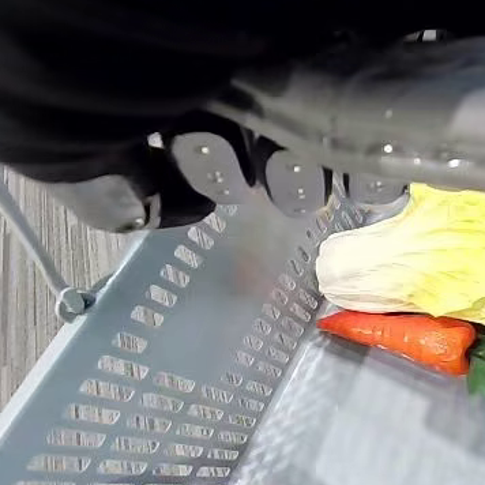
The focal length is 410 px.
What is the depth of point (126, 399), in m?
0.226
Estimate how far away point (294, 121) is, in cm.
6.4
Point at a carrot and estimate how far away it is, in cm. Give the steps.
Pixel: (435, 342)
Opposite edges: (329, 316), (467, 350)
Apparent size = sqrt((467 - 329)**2 + (350 - 316)**2) = 142 px
Physical size ~ 10.0 cm
Distance from the camera = focal length * physical size / apparent size = 410 * 10.0 / 142 = 28.9 cm
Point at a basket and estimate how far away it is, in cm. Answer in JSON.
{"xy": [190, 406], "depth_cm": 26.7}
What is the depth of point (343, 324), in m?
0.311
